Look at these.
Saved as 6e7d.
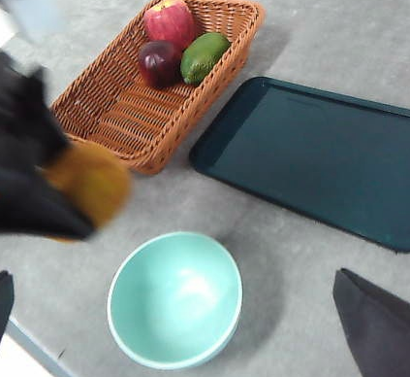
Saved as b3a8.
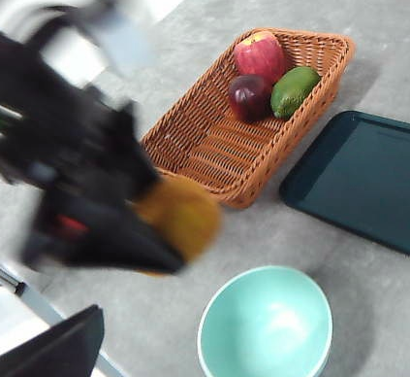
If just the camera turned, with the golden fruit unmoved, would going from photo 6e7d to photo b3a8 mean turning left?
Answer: Yes.
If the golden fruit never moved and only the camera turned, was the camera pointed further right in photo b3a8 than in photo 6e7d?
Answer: No.
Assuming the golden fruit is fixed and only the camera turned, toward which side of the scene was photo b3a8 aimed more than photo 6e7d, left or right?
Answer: Left.
